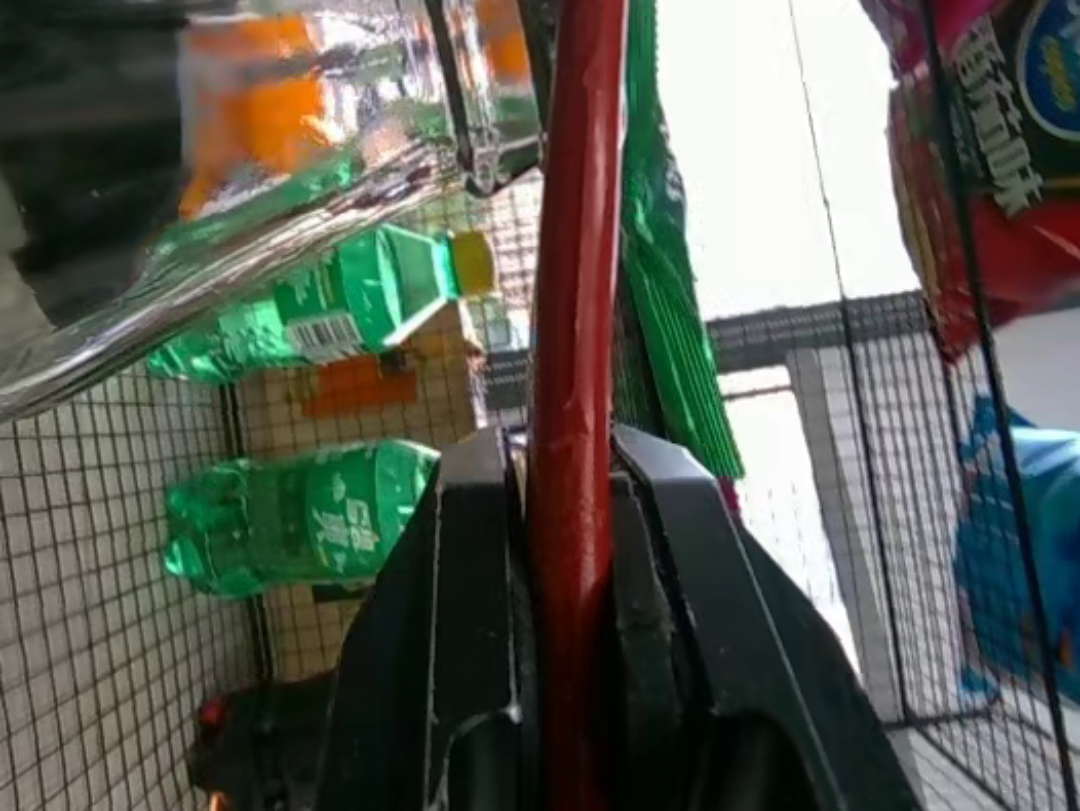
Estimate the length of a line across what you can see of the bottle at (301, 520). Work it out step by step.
True size ≈ 5.3 cm
Opposite edges: (293, 458), (309, 582)
Size in pixels = sqrt((309 - 293)^2 + (582 - 458)^2) = 125 px
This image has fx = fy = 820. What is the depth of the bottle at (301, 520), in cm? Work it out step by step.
Distance = focal length * true size / size in pixels = 820 * 5.3 / 125 = 34.8 cm
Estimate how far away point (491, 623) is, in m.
0.06
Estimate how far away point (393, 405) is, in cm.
46.8
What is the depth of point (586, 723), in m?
0.06
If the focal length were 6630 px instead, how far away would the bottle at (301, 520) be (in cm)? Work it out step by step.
Distance = focal length * true size / size in pixels = 6630 * 5.3 / 125 = 281.1 cm
